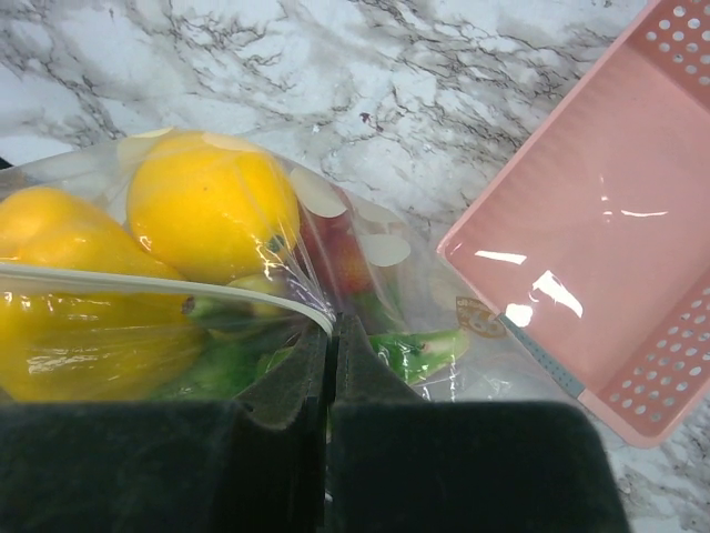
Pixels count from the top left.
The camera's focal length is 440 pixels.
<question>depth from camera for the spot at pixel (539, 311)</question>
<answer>38.6 cm</answer>
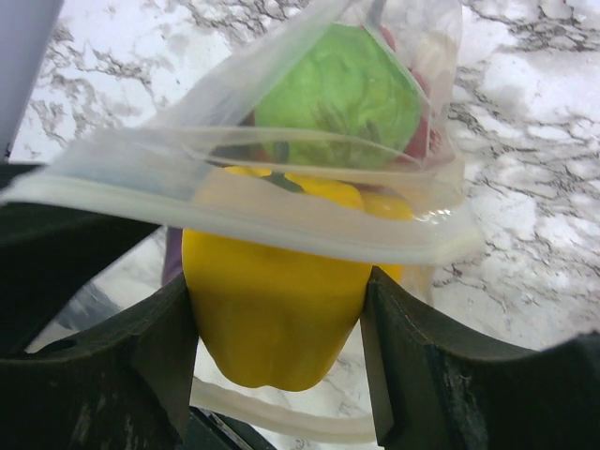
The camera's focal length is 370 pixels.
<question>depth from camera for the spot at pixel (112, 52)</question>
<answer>40.4 cm</answer>
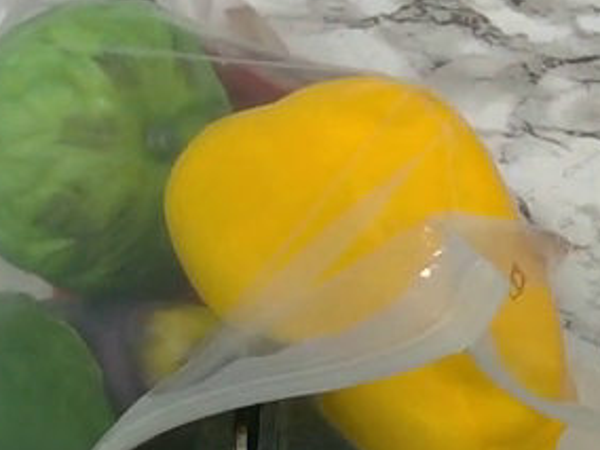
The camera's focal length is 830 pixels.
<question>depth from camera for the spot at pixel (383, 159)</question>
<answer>15.8 cm</answer>
